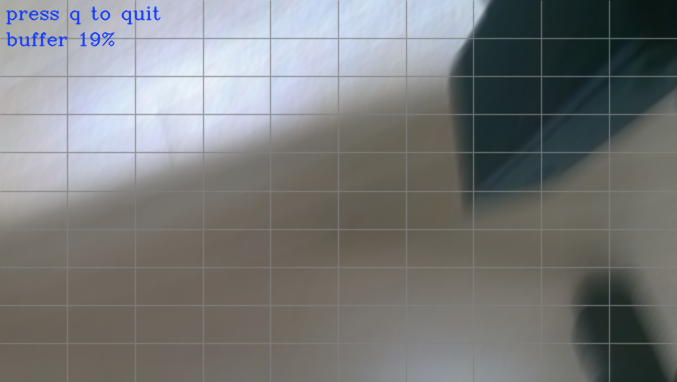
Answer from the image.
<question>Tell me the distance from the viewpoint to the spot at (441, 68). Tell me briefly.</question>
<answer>It's roughly 13.3 cm from the lens.</answer>
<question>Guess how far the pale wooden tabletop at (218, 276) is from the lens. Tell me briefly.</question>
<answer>The depth is 17.0 cm.</answer>
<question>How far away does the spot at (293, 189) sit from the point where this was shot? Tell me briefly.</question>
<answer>The camera is 15.2 cm from the spot at (293, 189).</answer>
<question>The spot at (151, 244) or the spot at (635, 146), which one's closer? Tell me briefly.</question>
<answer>The spot at (635, 146) is nearer the lens.</answer>
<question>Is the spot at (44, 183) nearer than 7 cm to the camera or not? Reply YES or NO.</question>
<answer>NO</answer>
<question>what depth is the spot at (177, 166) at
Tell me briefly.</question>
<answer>It's 15.1 cm away.</answer>
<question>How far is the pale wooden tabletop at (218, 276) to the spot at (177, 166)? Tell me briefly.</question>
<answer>Around 3.6 cm.</answer>
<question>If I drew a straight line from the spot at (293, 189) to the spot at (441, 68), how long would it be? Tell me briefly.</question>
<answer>About 4.4 cm, straight-line.</answer>
